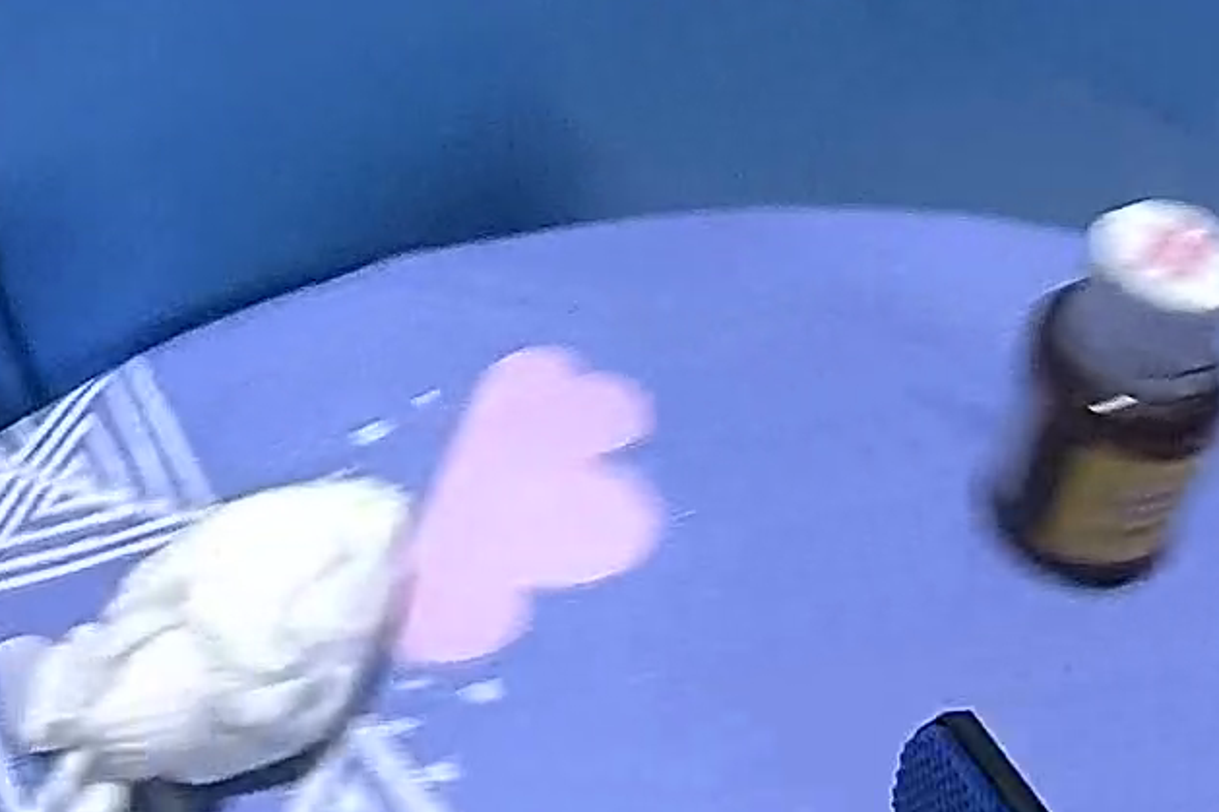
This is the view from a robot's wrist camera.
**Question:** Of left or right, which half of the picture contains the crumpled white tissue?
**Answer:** left

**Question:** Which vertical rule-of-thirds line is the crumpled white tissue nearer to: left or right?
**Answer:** left

